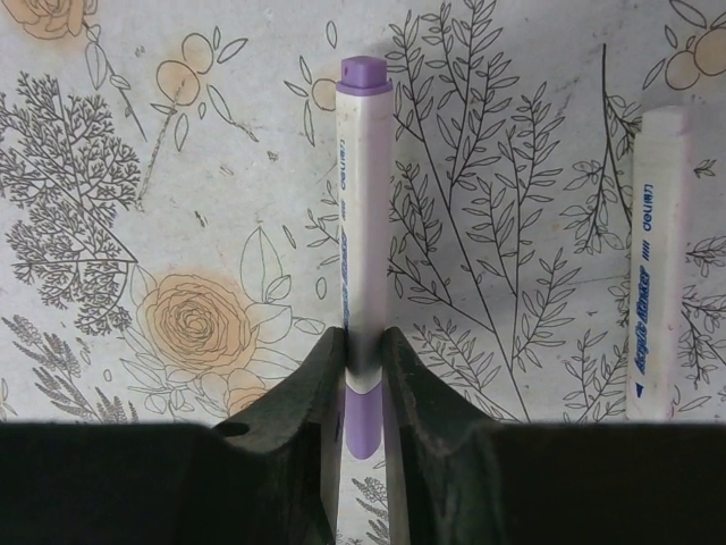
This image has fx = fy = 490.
Input: Which would the camera see as farther away: the purple-capped white marker at (360, 193) or pixel (11, 464)?
Output: The purple-capped white marker at (360, 193)
Input: Tell me the distance between the camera and pixel (30, 82). Measure in centimeters.
Output: Around 14.2 cm
Input: Tell me how far into the scene pixel (573, 251) sits, measured from the camera. Measure in centimeters.
Output: Around 13.7 cm
Input: the depth at pixel (283, 209), in centimeters?
Output: Around 14.6 cm
